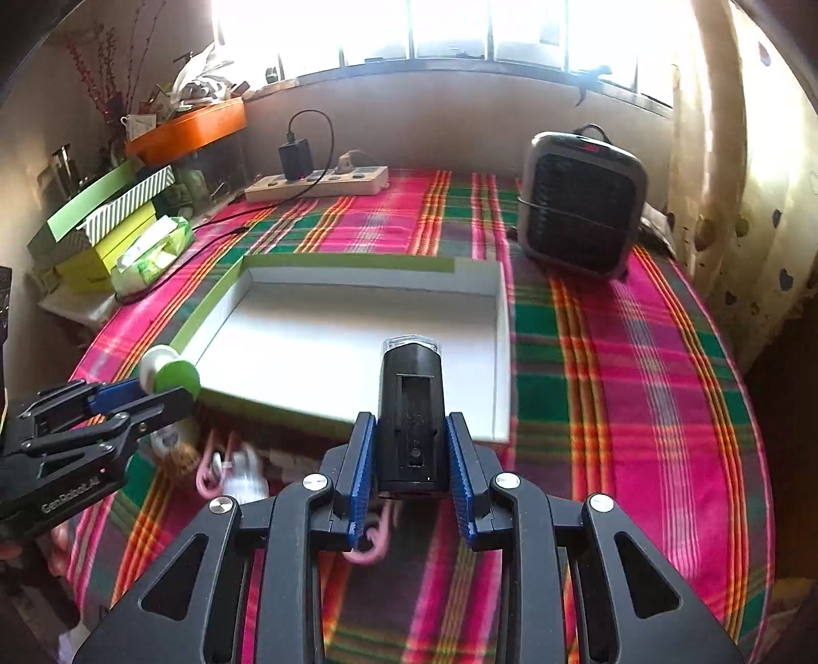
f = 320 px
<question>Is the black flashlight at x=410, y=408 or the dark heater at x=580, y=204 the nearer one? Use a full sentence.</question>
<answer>Weighing the black flashlight at x=410, y=408 against the dark heater at x=580, y=204 for camera distance, the nearer is the black flashlight.</answer>
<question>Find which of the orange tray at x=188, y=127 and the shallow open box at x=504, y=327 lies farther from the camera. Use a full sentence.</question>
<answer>Between the shallow open box at x=504, y=327 and the orange tray at x=188, y=127, the one that lies farther from the camera is the orange tray.</answer>
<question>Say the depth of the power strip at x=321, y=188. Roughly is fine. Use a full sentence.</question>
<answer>In camera coordinates, the power strip at x=321, y=188 has a depth of 44 centimetres.</answer>
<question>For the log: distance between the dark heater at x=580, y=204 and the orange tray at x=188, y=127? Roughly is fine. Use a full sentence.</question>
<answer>The vector from the dark heater at x=580, y=204 to the orange tray at x=188, y=127 has a length of 61 centimetres.</answer>
